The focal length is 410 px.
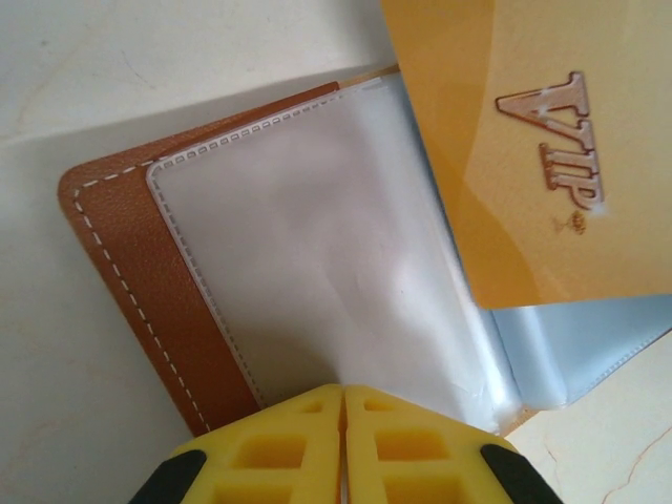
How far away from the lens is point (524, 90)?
0.08 metres

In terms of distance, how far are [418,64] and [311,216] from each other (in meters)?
0.04

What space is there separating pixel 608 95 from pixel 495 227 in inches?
1.30

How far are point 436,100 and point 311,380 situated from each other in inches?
2.61

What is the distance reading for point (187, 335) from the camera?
82 mm

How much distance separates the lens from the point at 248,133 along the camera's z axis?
0.280ft

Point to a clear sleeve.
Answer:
(306,252)

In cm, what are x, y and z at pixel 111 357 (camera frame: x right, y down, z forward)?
(-4.5, 2.1, 8.1)

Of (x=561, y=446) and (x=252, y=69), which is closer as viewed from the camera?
(x=252, y=69)

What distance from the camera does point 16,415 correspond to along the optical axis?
76mm

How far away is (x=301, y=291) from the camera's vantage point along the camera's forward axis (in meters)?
0.09

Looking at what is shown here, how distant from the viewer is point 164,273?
0.08m

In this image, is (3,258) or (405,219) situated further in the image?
(405,219)

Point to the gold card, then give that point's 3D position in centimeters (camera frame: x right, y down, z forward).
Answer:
(525,156), at (3.8, -1.9, 8.2)

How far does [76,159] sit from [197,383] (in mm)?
50

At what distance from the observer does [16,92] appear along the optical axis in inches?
2.90

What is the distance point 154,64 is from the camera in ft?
0.27

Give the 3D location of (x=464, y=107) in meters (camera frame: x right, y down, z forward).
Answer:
(0.026, -0.029, 0.084)

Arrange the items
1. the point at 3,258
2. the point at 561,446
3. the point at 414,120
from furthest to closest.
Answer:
the point at 561,446 → the point at 414,120 → the point at 3,258
